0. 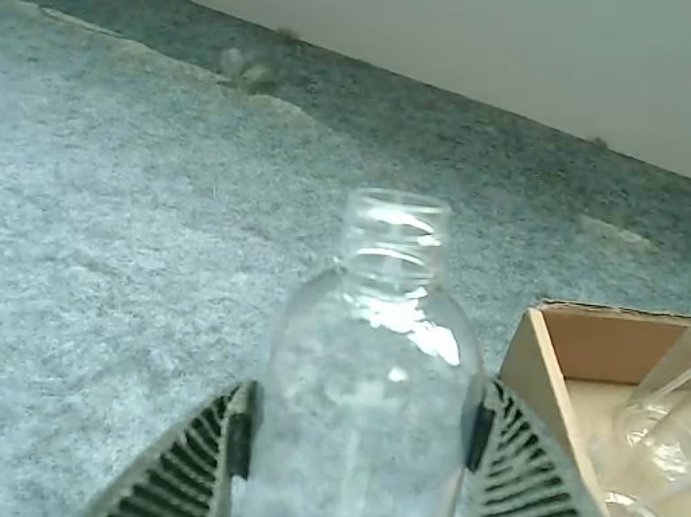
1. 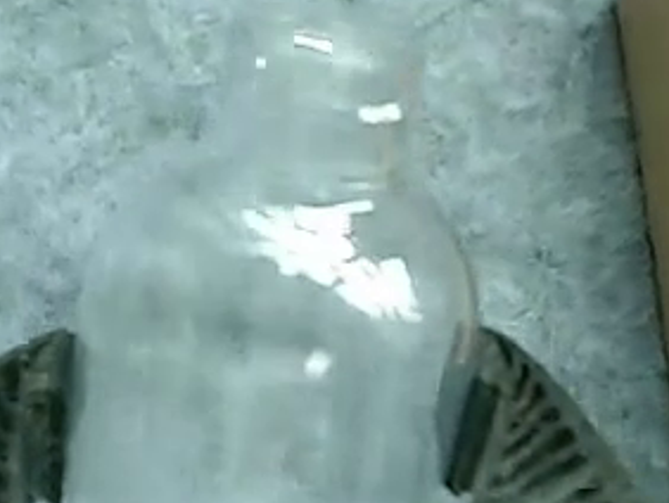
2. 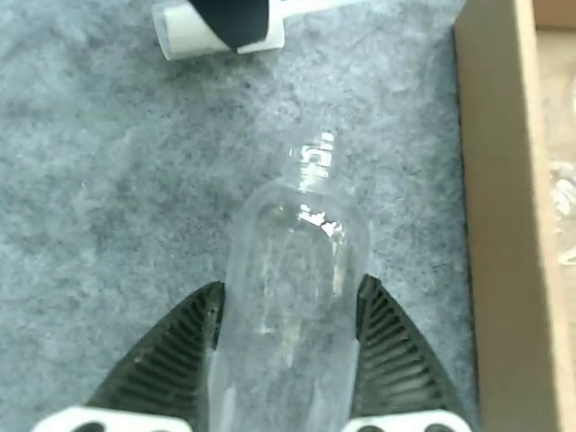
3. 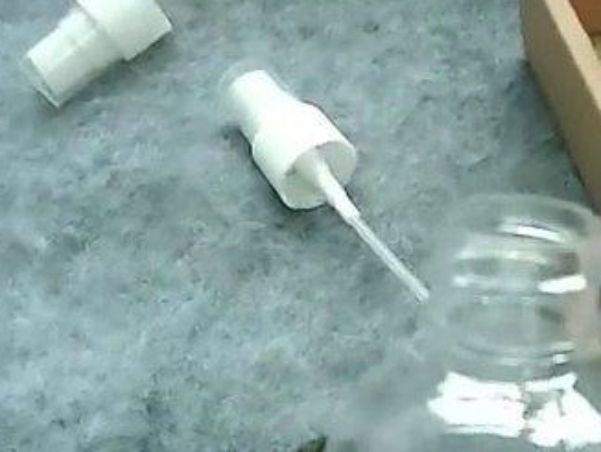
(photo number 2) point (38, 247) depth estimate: 5.6 inches
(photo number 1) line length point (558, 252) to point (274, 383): 3.6 inches
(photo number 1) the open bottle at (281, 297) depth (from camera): 5.0 inches
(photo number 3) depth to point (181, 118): 10.0 inches
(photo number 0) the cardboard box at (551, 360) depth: 8.5 inches
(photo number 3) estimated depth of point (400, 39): 9.9 inches
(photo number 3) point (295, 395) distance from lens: 8.1 inches
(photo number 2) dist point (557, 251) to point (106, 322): 5.4 inches
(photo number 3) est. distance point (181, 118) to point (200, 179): 0.9 inches
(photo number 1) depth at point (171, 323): 5.1 inches
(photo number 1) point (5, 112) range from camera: 7.5 inches
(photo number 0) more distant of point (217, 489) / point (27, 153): point (27, 153)
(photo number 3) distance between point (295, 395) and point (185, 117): 3.7 inches
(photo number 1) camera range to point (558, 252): 8.0 inches
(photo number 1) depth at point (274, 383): 5.0 inches
